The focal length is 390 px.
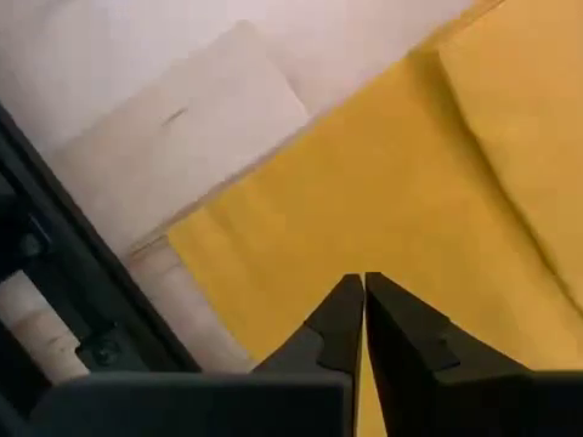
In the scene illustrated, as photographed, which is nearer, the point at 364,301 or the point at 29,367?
the point at 364,301

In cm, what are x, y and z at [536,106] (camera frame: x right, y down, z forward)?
(9.6, -4.4, 14.5)

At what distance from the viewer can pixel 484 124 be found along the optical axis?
14.7 centimetres

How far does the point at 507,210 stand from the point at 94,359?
0.559 ft

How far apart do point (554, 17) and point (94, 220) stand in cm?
19.7

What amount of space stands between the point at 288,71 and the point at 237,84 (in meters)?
0.020

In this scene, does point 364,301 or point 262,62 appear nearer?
point 364,301

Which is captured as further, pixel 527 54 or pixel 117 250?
pixel 117 250

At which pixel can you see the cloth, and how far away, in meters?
(458,205), 0.148 meters

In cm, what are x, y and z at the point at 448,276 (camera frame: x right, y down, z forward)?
(6.3, 2.3, 15.1)

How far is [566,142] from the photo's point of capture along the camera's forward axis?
0.146 metres

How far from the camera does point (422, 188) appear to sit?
0.148 meters

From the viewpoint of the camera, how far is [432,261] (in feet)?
0.493

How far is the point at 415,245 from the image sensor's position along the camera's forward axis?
150 mm

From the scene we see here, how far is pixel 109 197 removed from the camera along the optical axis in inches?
6.47

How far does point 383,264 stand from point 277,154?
0.196ft

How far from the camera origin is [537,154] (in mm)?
147

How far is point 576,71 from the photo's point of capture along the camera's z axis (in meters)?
0.143
